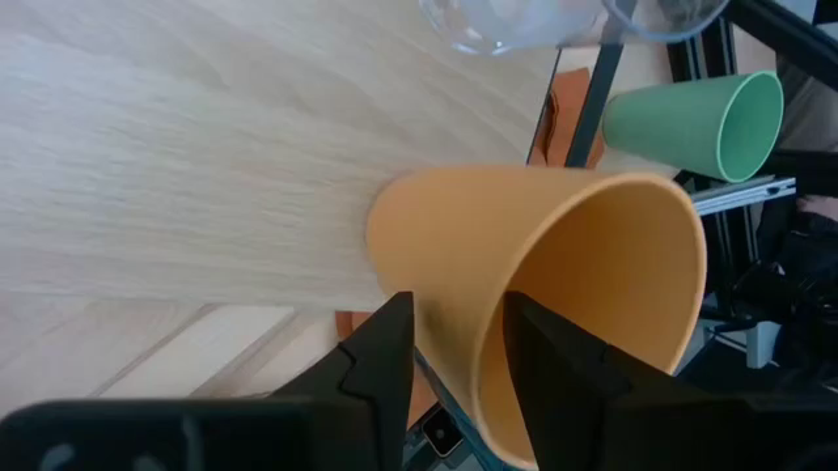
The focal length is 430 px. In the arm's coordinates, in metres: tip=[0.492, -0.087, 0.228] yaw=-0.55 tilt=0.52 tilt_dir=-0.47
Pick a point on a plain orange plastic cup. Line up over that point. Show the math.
Plain orange plastic cup: at (550, 295)
Spot straight below the gripper: (394, 265)
Offset right in the picture ~ 0.052 m
Offset up in the picture ~ -0.015 m
Picture right, in the arm's axes = (cos(yaw), sin(yaw)) = (cos(-0.55), sin(-0.55)) = (0.853, -0.523)
Picture up, in the arm's axes = (-sin(yaw), cos(yaw)) = (0.523, 0.853)
Move = offset right * picture right + offset up * picture up = 0.052 * (0.853, -0.523) + (-0.015) * (0.523, 0.853) = (0.037, -0.040) m
New position = tip + move = (0.492, -0.087) + (0.037, -0.040) = (0.529, -0.127) m
Distance to move = sqrt(0.037**2 + (-0.040)**2) = 0.054 m
Lined up to begin with (within 0.02 m)? 0.054 >= 0.02, so no
